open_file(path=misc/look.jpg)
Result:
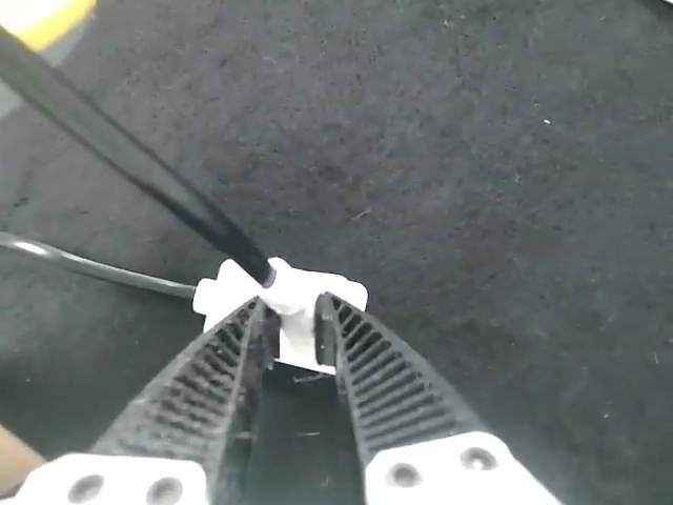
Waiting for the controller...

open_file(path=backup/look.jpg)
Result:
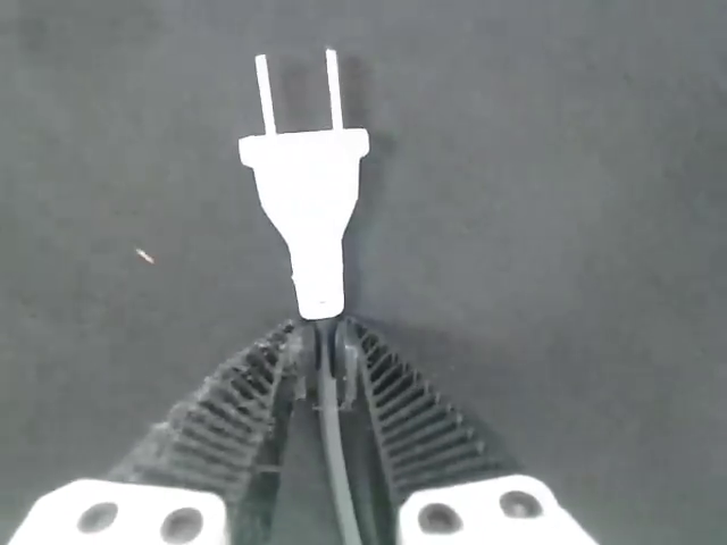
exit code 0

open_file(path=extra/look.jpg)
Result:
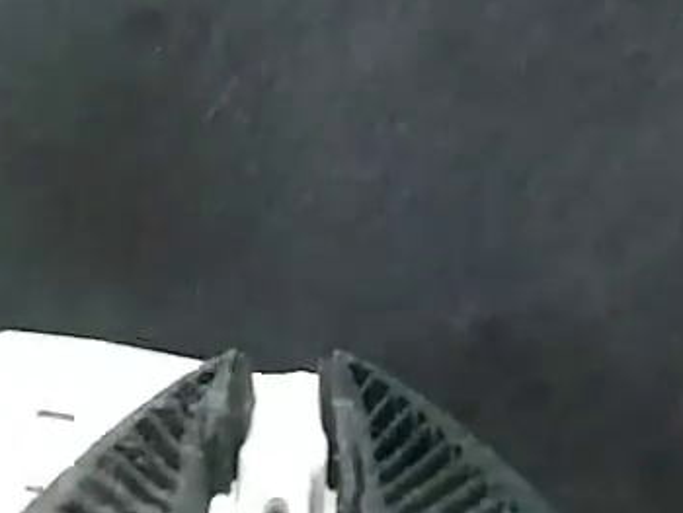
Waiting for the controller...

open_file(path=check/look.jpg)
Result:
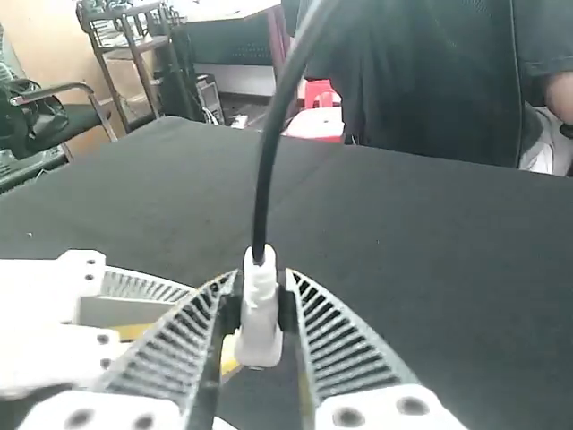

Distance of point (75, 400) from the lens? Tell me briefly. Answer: The distance from the camera to point (75, 400) is 7.2 cm.
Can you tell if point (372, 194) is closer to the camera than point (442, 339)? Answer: Nope
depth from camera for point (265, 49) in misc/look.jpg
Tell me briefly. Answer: In camera coordinates, point (265, 49) in misc/look.jpg has a depth of 17.5 cm.
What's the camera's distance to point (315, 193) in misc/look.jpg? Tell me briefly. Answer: The distance between the lens and point (315, 193) in misc/look.jpg is 16.8 cm.
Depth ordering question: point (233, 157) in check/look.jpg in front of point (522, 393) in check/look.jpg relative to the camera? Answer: Nope
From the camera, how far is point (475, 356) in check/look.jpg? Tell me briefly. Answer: The distance between the lens and point (475, 356) in check/look.jpg is 26.0 cm.
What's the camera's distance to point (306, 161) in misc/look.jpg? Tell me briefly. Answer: From where the picture was taken, point (306, 161) in misc/look.jpg is about 16.9 cm away.
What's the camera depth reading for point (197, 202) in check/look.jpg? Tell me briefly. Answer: The camera sees point (197, 202) in check/look.jpg at a depth of 43.6 cm.
